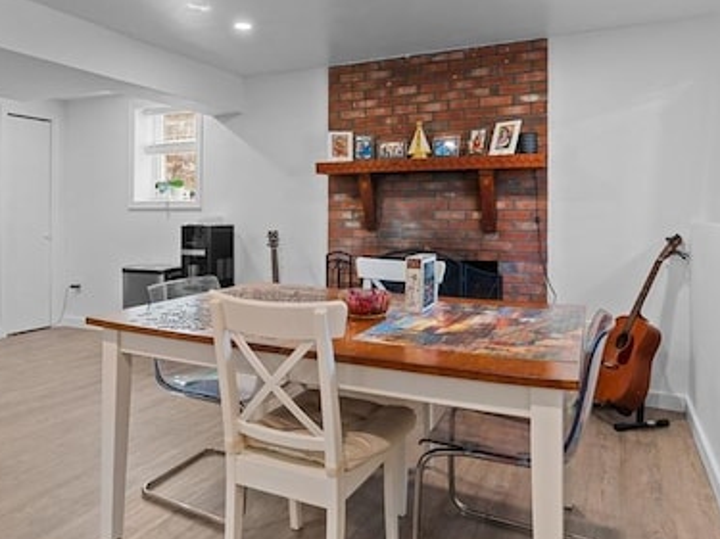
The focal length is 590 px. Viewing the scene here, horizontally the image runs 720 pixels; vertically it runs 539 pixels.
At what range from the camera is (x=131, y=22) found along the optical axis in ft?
11.4

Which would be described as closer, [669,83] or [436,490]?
[436,490]

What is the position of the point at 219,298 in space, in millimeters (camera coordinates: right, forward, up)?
(-415, 1724, -80)

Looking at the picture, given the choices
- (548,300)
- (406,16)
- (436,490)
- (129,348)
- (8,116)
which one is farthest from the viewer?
(8,116)

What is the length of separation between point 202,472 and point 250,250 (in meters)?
2.57

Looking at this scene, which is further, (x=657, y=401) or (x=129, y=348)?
(x=657, y=401)

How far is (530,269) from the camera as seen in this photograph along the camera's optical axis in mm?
4068

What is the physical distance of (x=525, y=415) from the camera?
155cm

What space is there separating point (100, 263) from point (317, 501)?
4.90 metres

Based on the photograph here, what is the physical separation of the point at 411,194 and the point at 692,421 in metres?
2.25

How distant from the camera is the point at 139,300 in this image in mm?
5092

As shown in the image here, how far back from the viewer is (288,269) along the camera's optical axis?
16.2ft

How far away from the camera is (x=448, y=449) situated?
1920 millimetres

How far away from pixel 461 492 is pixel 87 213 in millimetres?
4827

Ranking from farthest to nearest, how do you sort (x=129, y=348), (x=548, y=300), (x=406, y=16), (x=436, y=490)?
(x=548, y=300) → (x=406, y=16) → (x=436, y=490) → (x=129, y=348)

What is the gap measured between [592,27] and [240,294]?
2.82m

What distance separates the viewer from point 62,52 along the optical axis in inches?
131

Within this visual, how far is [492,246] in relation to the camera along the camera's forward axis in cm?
416

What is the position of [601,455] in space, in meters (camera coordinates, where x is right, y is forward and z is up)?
(1.21, 3.07, -0.92)

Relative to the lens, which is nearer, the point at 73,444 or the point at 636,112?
the point at 73,444

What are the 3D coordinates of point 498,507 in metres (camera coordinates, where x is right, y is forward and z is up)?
(0.56, 2.52, -0.96)

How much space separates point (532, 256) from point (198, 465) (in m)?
2.51

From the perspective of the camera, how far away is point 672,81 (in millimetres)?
3618
